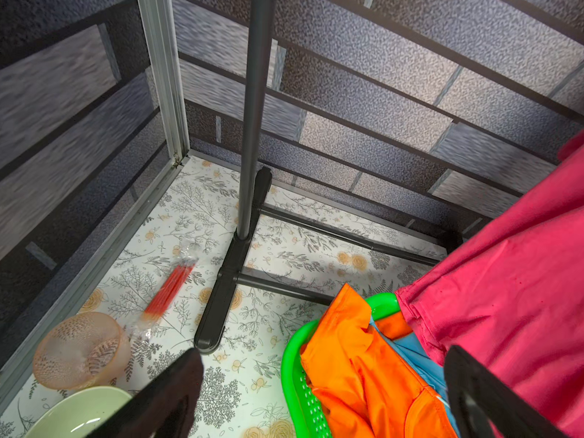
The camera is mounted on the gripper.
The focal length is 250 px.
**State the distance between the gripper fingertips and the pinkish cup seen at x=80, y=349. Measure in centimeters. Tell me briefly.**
Roughly 37.7 cm.

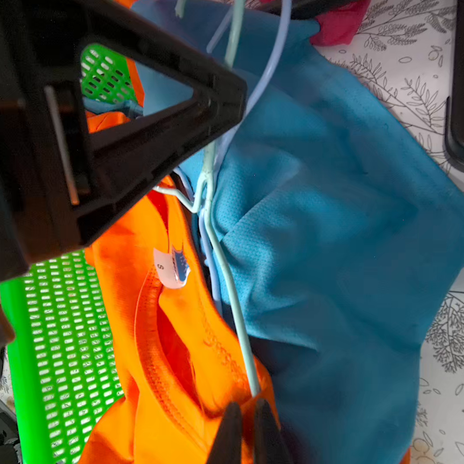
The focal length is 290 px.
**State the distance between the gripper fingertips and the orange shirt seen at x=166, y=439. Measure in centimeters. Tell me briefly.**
Roughly 9.0 cm.

